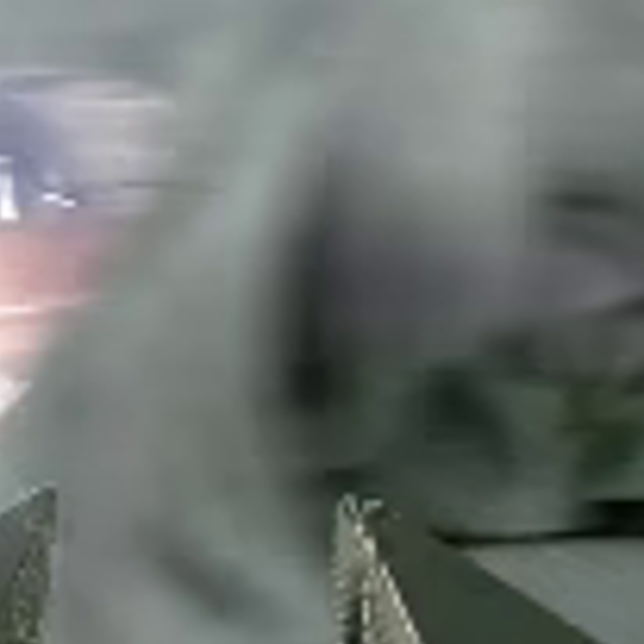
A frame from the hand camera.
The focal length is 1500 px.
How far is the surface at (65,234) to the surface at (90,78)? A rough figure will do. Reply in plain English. 4 cm or so.
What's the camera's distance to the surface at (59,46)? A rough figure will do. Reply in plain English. Depth: 34 cm.
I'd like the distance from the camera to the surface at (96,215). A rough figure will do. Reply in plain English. Approximately 35 cm.
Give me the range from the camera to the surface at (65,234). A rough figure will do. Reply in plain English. 35 cm from the camera.
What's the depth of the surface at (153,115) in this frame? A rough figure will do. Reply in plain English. Roughly 35 cm.
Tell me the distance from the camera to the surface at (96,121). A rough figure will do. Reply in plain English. I'd estimate 35 cm.
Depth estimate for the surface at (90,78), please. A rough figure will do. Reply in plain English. Somewhere near 35 cm.
